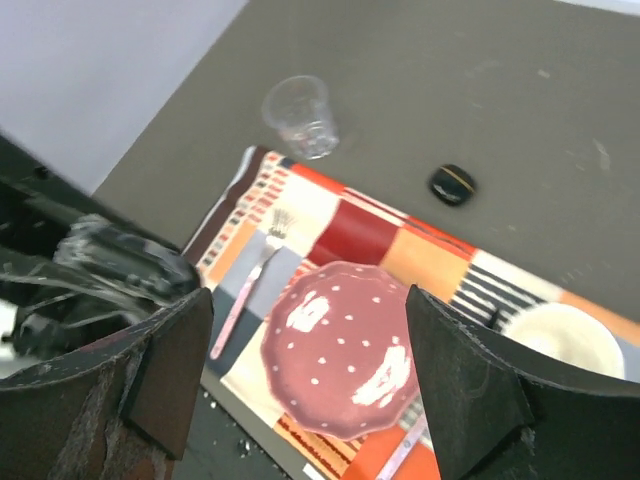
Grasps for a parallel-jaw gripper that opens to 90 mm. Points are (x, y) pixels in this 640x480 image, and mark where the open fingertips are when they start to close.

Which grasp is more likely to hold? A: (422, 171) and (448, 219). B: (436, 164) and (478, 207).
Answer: B

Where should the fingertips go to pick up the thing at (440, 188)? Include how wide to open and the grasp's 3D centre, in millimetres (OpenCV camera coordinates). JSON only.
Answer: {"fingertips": [[420, 190], [482, 186]], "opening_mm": 74, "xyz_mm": [163, -68, 486]}

